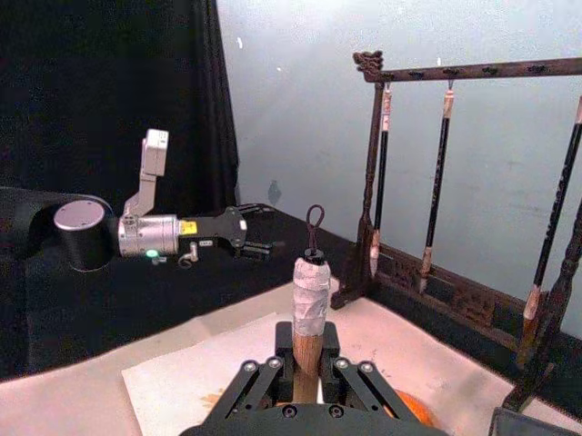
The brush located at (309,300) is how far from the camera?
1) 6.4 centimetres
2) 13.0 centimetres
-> 2) 13.0 centimetres
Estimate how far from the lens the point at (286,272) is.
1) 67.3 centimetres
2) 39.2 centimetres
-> 1) 67.3 centimetres
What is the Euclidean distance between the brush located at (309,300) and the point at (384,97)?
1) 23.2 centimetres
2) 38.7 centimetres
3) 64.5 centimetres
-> 2) 38.7 centimetres
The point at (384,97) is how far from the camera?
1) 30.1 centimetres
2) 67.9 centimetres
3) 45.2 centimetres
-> 3) 45.2 centimetres
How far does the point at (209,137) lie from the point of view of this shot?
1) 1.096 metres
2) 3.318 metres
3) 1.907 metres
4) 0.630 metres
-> 1) 1.096 metres
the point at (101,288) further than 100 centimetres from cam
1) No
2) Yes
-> 1) No
